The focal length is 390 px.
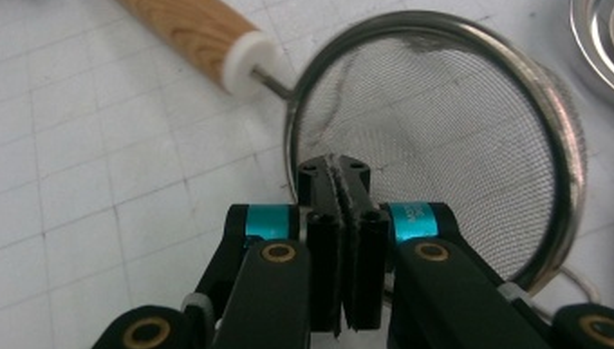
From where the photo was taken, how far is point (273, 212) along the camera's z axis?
0.275ft

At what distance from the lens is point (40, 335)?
10.8 centimetres

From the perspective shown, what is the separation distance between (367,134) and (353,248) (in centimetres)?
5.3

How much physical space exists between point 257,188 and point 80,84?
83mm

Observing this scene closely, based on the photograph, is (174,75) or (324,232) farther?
(174,75)

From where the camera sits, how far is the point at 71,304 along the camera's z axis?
111 mm

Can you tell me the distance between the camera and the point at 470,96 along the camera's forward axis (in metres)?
0.127

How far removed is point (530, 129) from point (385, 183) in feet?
0.154

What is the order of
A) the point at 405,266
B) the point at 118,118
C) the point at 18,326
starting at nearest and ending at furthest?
the point at 405,266 < the point at 18,326 < the point at 118,118

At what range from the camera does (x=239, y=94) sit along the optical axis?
0.416 feet

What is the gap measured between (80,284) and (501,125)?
136mm

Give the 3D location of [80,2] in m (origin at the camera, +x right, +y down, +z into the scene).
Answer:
(-0.096, -0.072, 0.160)

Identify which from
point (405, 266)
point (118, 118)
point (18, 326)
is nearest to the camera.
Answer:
point (405, 266)

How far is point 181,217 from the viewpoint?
0.119m

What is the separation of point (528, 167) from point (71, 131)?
14.9 cm

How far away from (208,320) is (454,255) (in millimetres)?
43

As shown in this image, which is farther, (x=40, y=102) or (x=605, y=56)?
(x=40, y=102)

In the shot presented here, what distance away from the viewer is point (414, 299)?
0.064 m

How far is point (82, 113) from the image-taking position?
0.450 feet

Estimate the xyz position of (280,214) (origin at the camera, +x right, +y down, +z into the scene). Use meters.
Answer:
(-0.006, 0.008, 0.083)

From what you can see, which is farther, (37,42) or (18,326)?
(37,42)

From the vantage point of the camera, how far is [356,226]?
76 millimetres

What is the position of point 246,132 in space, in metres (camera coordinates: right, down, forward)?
(-0.020, -0.014, 0.129)
